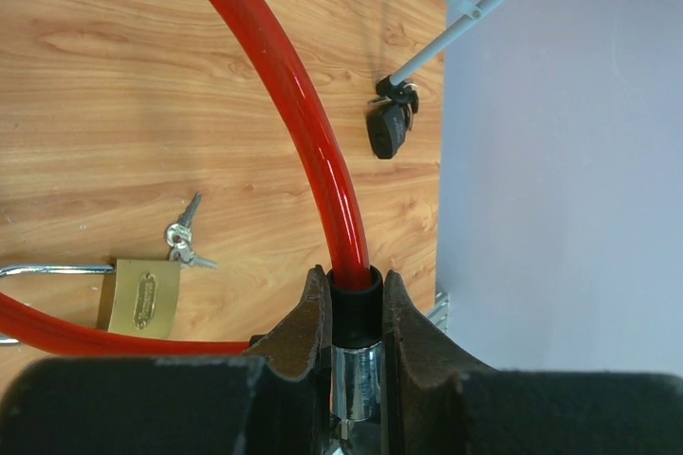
If the picture were gradually cropped from its left side, which of the chrome cylinder @ (356, 362) or the brass padlock @ (140, 289) would survive longer?
a. the chrome cylinder
b. the brass padlock
=> a.
A laser rangefinder at the camera fires one pulse that strikes both the chrome cylinder @ (356, 362) and the brass padlock @ (140, 289). Does the reflection off the chrome cylinder @ (356, 362) come back later?
a. yes
b. no
=> b.
After trading the spots of the chrome cylinder @ (356, 362) and the brass padlock @ (140, 289), which way would the chrome cylinder @ (356, 362) have moved in the picture, right or left?
a. right
b. left
=> b.
